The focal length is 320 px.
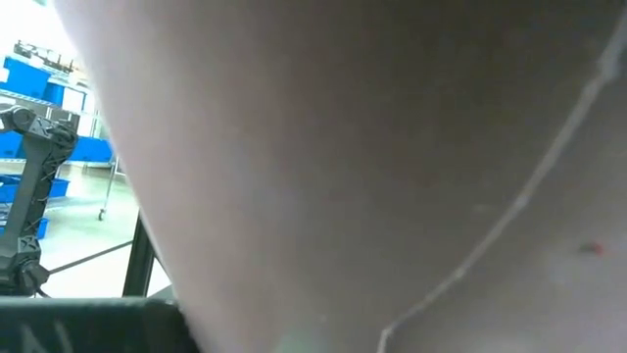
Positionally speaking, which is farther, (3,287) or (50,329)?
(3,287)

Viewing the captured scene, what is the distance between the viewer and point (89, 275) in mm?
2677

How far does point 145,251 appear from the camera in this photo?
0.601 meters

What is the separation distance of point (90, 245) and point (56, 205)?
1133mm

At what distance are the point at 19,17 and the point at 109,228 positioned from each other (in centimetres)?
219.4

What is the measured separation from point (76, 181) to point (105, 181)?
35.5 centimetres

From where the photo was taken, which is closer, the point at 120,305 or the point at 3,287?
the point at 120,305

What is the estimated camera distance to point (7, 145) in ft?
7.899

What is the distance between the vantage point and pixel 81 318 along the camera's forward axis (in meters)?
0.034

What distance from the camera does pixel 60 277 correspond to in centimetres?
256.2

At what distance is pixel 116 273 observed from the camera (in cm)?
278.6

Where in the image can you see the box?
(392, 147)

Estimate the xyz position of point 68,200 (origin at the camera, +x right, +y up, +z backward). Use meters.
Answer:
(-3.085, -0.288, -3.907)

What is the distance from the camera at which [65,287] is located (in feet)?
7.925

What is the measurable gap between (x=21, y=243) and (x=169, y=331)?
2.648 feet

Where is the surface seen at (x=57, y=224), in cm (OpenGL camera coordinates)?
(-284.4, -51.5, -344.8)

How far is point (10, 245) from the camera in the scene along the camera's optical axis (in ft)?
1.978
